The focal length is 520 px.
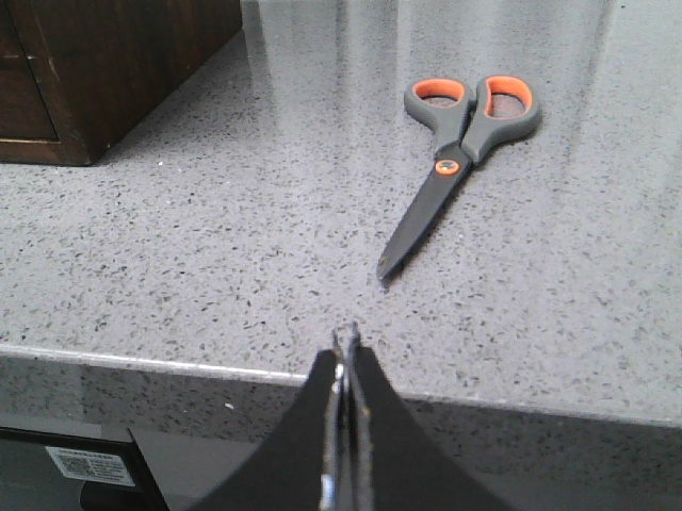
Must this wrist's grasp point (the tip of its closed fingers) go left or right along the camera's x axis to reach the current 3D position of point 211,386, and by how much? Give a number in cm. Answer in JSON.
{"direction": "left", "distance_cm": 4.6}

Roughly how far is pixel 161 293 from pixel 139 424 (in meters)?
0.049

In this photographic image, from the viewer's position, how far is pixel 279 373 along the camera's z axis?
0.171m

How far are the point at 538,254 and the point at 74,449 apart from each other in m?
0.228

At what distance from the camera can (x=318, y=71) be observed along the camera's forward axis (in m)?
0.384

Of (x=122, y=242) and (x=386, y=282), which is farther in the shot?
(x=122, y=242)

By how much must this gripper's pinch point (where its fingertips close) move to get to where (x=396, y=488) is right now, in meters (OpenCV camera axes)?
(0.006, -0.001, -0.051)

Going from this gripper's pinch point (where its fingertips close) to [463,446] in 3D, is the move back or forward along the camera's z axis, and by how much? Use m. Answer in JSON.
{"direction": "forward", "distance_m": 0.053}

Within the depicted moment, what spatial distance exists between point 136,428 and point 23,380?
0.142 ft

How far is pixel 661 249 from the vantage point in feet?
0.697

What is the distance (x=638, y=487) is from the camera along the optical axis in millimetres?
169

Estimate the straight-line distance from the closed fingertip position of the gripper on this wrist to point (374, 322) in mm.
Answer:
70

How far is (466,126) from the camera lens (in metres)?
0.291

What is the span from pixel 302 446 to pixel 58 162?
0.864 ft

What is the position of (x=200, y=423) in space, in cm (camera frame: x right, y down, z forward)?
(-5.2, 6.4, 18.9)

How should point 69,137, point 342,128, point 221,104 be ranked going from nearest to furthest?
1. point 69,137
2. point 342,128
3. point 221,104

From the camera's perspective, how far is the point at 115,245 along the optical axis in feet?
0.748

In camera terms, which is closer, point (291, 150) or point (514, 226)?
point (514, 226)

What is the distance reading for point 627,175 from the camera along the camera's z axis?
0.257m

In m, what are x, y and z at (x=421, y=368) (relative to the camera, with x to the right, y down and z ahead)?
(0.025, 0.041, 0.170)

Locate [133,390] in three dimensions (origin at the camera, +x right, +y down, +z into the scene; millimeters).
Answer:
(-74, 51, 183)

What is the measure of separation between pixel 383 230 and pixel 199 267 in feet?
0.260

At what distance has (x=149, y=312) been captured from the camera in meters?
0.195

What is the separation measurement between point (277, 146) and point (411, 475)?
0.807ft

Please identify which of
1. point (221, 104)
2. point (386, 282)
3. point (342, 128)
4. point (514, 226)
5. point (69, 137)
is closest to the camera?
point (386, 282)

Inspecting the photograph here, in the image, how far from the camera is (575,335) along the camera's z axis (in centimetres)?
17.9
